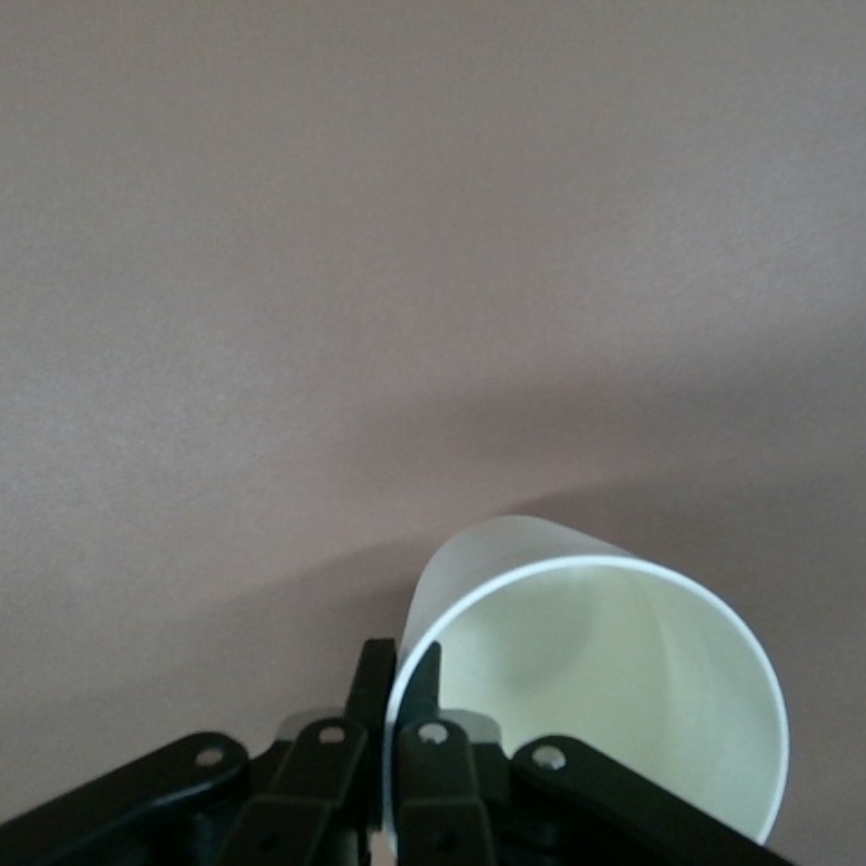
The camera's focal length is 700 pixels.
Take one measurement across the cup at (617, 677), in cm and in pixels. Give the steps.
True size ≈ 7.6 cm
Edge pixels: (399, 670), (777, 683)
Size in the image = √((777 - 399)² + (683 - 670)²) = 378 px
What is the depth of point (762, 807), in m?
0.138
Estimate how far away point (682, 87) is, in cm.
25.4
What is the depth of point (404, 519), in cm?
25.1
